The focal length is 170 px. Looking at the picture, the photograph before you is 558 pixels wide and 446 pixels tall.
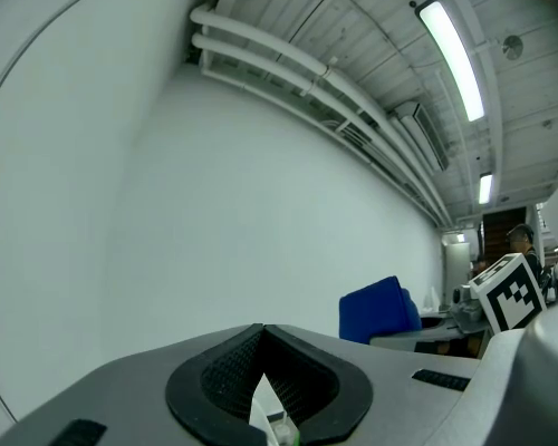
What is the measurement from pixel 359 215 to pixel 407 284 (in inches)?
63.06

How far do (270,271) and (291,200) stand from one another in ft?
1.834

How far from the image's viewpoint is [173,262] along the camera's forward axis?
30.54 inches

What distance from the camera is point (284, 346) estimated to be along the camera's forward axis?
0.246 feet

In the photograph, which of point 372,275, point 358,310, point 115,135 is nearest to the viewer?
point 358,310

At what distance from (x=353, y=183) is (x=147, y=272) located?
6.474 ft

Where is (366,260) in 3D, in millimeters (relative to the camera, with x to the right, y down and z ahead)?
(927, 374, 1664)

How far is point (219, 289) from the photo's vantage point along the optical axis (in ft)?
2.878

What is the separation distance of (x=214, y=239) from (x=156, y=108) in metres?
0.988

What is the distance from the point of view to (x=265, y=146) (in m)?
1.263

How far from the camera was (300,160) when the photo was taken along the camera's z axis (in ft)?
4.713

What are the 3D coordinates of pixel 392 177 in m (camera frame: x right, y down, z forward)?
(1.727, -0.715, 2.358)

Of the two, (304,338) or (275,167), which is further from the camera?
(275,167)

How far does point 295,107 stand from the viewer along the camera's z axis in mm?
1469

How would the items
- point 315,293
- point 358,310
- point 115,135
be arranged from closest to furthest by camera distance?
point 358,310 → point 115,135 → point 315,293

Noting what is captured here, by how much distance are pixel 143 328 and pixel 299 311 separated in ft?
3.327

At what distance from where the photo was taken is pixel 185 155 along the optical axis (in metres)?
0.923

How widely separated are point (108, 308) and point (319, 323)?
1.426m

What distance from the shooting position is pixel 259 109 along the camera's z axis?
1.328m

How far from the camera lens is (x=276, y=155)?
4.276ft

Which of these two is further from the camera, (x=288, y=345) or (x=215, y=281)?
(x=215, y=281)

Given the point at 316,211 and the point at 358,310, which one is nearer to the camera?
the point at 358,310

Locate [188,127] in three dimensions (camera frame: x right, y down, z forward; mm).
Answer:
(-583, -654, 962)
